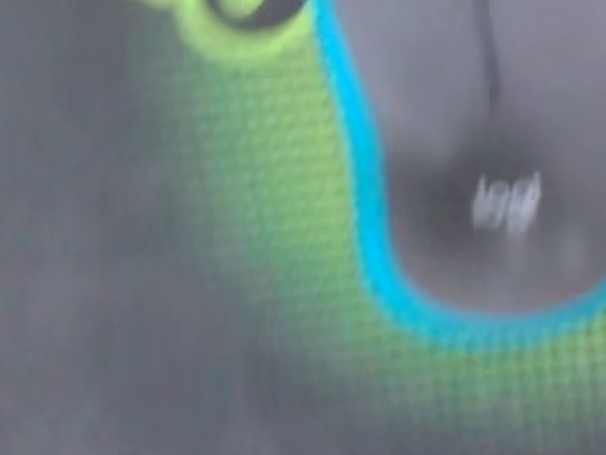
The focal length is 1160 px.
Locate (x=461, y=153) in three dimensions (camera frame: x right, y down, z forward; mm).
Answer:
(29, -14, 214)

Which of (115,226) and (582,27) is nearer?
(582,27)

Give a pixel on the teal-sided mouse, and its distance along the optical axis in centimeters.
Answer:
[484, 85], 21.1 centimeters

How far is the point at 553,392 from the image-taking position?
9.78 inches

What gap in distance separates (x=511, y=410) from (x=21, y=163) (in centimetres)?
11.6

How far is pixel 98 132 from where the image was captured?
0.245 m

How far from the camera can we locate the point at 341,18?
214 millimetres

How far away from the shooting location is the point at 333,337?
0.817ft

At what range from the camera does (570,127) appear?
0.211 meters

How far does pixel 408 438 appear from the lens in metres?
0.252

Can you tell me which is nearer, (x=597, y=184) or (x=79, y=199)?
(x=597, y=184)

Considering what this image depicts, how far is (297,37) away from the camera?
238mm

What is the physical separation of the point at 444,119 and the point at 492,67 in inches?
0.51

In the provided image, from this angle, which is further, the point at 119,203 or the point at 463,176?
the point at 119,203

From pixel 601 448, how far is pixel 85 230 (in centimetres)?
11.9

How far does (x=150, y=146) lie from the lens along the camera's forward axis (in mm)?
244

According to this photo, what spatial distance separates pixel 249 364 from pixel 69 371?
38 mm

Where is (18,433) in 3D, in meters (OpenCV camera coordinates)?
(-0.061, 0.044, 0.256)
